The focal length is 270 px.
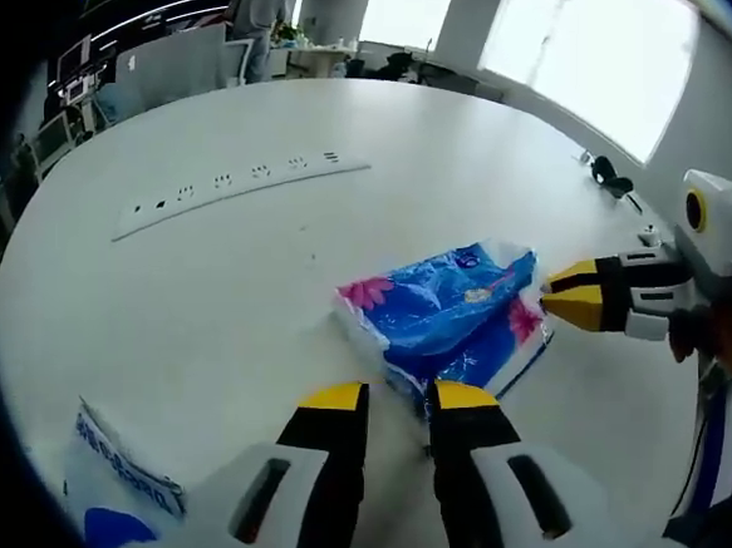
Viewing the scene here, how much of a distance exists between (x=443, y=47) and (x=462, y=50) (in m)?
0.262

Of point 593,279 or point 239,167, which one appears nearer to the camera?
point 593,279

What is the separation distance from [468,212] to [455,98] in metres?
0.769

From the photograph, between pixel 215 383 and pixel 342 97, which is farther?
pixel 342 97

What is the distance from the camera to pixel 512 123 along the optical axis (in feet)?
2.296

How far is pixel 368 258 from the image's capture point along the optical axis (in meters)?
0.195

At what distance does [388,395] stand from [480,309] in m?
0.071

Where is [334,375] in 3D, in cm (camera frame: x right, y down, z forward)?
(-1.8, 5.5, 13.7)

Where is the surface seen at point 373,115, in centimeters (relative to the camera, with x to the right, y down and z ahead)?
(0.8, -28.4, 41.9)

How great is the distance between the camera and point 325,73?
2.712 metres

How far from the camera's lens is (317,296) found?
0.551ft

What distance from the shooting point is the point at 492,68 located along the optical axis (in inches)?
66.29

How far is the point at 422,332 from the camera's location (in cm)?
12.9

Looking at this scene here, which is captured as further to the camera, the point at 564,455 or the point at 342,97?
the point at 342,97

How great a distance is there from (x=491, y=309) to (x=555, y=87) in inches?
93.99

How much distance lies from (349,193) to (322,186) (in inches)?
1.13

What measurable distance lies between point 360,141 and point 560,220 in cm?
30.5

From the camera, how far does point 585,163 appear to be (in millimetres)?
676

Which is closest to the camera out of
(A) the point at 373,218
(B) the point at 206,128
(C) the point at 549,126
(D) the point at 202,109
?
(A) the point at 373,218

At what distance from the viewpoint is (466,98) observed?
824 millimetres

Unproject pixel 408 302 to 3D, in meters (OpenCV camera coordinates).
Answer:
(0.024, 0.016, 0.149)

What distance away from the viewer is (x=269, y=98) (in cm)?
44.7

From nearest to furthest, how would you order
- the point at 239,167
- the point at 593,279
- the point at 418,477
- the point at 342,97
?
the point at 418,477
the point at 593,279
the point at 239,167
the point at 342,97
